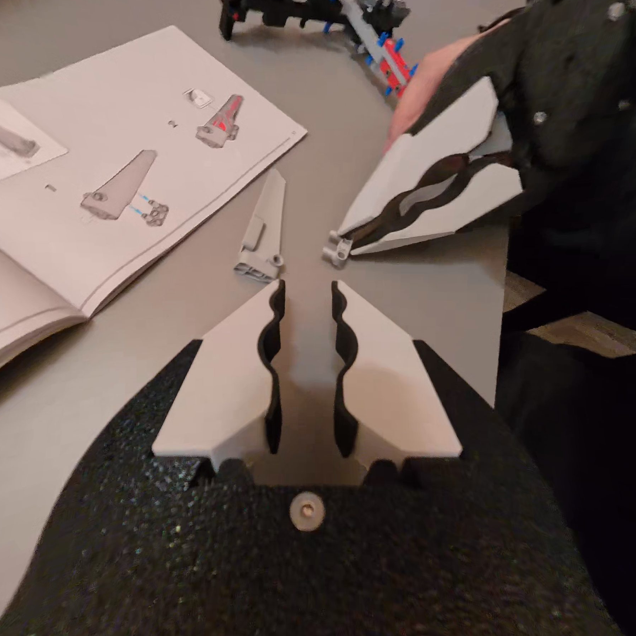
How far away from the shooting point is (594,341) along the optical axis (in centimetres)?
134.9

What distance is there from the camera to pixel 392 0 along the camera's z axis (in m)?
0.247

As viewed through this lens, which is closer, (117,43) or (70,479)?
(70,479)

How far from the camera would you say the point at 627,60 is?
0.136 metres

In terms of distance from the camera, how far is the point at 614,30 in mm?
130

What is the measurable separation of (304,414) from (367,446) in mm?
89

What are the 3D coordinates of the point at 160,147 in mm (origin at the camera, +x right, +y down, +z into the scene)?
(-98, -106, 174)

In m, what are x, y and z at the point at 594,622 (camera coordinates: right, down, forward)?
(0.040, 0.044, 0.043)

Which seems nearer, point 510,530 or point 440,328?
point 510,530

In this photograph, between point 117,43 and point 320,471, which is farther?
point 117,43

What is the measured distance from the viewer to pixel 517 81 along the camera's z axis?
140mm

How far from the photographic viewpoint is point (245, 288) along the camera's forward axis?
0.166m

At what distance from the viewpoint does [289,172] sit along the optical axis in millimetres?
204

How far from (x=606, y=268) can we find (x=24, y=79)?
0.438 metres

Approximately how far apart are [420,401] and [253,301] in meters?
0.073

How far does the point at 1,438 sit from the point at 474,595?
165 mm

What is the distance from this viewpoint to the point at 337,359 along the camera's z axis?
0.171 metres
